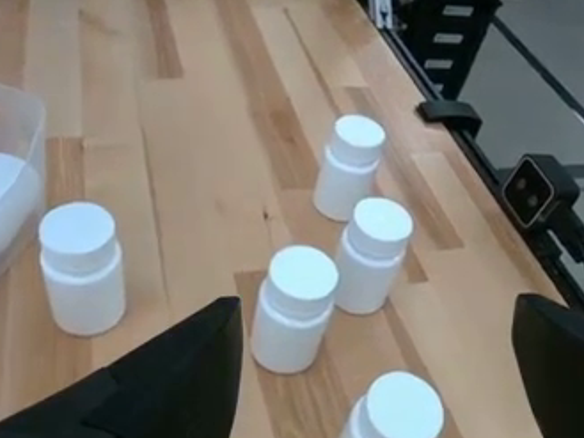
Please tell me the depth of the spot at pixel (137, 258) as seen from the camera.
Answer:
~37.5 cm.
How far is the spot at pixel (345, 284) from where the picture was taken?
Answer:
~35.5 cm.
Estimate how far from the lens the spot at pixel (471, 6) is.
Answer:
~81.5 cm.
how far between the spot at pixel (345, 284) and the spot at pixel (471, 6)
Answer:
~62.0 cm.
The spot at pixel (304, 406) vs the spot at pixel (281, 117): is the first one nearer the camera?
Answer:
Yes.
How far from the spot at pixel (489, 380) is the spot at pixel (137, 258)?
Answer:
~23.4 cm.
How far from the camera would you say the spot at pixel (489, 380) is?
Answer:
~34.8 cm.
How far off is the spot at pixel (251, 195) from whoever took this picture?
Answer:
~43.2 cm.
